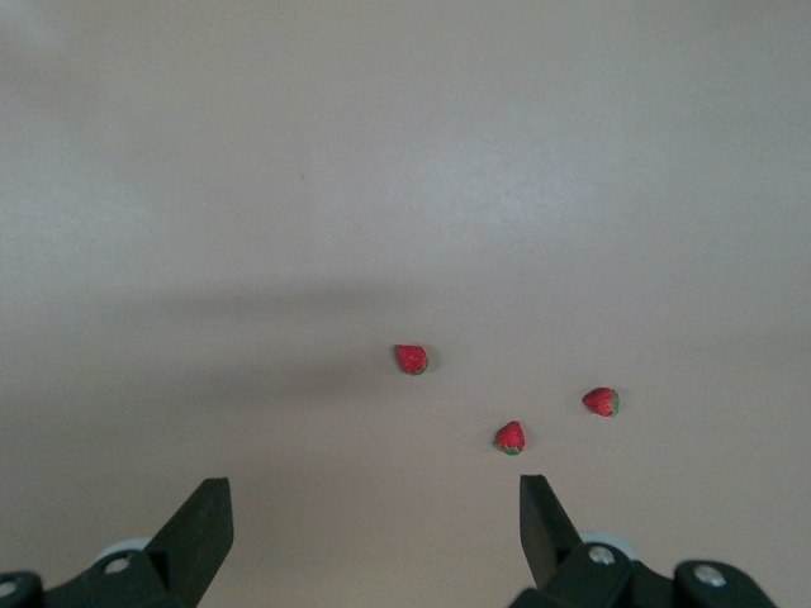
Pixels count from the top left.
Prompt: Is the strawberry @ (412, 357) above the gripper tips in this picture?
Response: Yes.

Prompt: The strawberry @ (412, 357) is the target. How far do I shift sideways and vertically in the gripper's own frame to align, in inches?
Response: 0.7 inches right, then 1.8 inches down.

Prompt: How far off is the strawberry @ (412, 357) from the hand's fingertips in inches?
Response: Roughly 15.5 inches.

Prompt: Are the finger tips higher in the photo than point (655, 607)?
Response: Yes.

